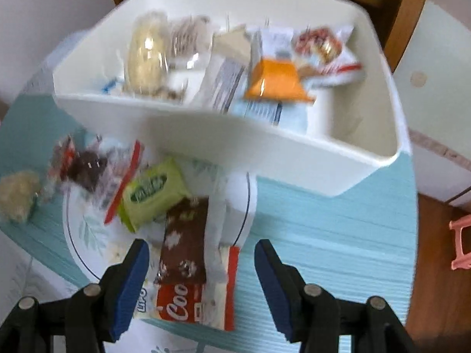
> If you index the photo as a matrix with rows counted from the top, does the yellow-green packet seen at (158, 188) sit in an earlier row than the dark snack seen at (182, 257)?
Yes.
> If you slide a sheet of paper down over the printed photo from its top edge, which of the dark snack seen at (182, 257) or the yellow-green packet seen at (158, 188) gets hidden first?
The yellow-green packet.
